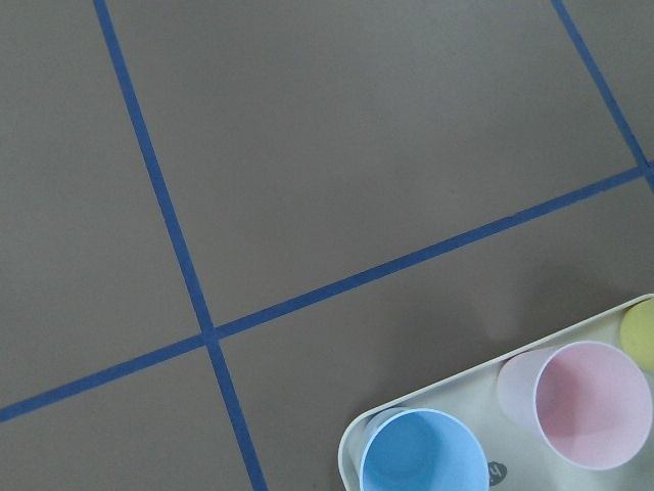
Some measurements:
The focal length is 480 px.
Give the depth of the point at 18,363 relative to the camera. 35.8 centimetres.
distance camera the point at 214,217 38.8 centimetres.
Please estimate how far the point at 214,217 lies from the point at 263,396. 14.7 centimetres.
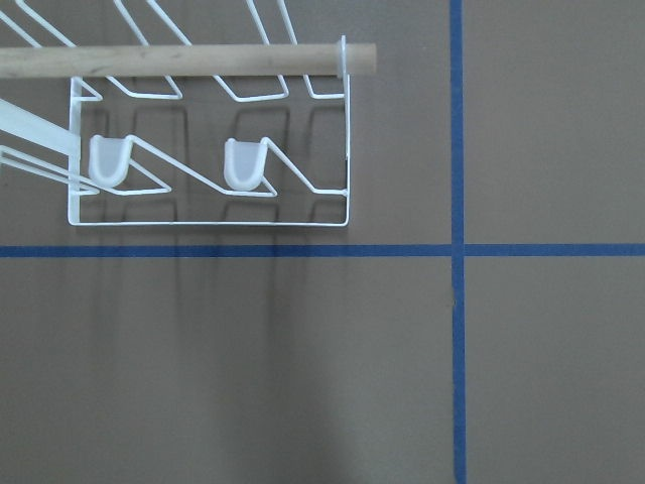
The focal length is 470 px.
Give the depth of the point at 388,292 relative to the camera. 37.6 centimetres.
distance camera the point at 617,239 36.9 centimetres.
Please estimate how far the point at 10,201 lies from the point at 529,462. 47.7 centimetres.
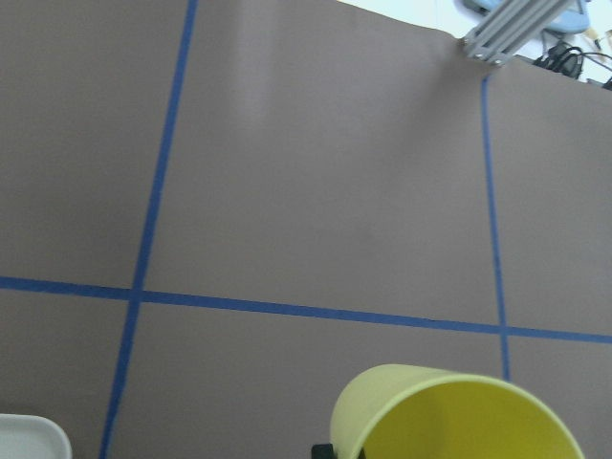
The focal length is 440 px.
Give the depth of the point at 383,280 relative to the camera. 47.8 centimetres.
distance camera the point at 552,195 60.4 centimetres.
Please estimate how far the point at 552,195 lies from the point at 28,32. 64.5 centimetres.
